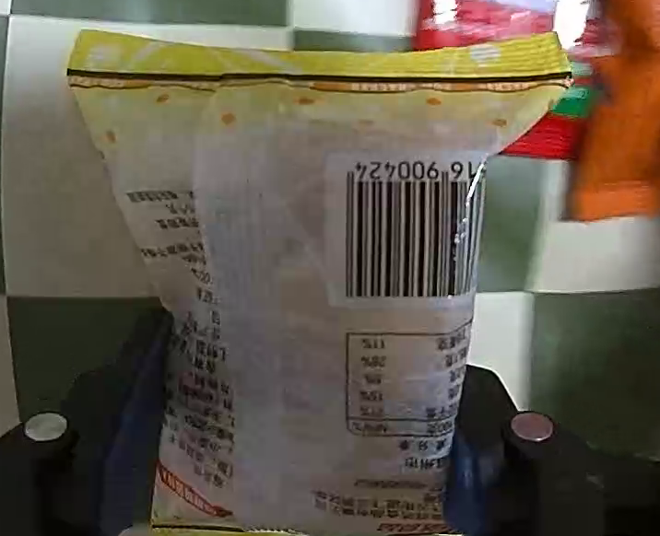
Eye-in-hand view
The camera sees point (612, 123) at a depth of 13.7 cm.
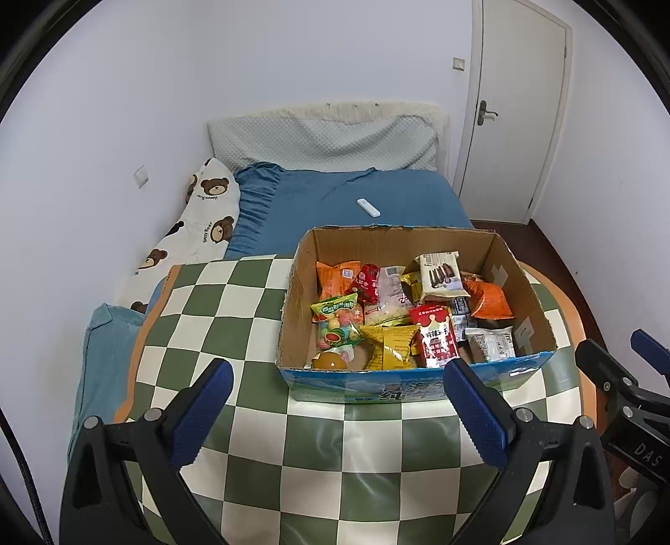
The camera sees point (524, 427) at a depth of 5.5 cm.
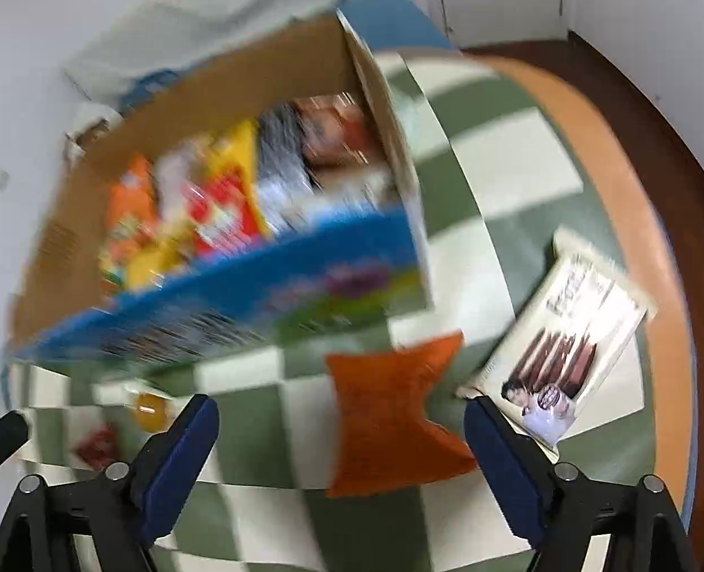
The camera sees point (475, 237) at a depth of 22.4 cm.
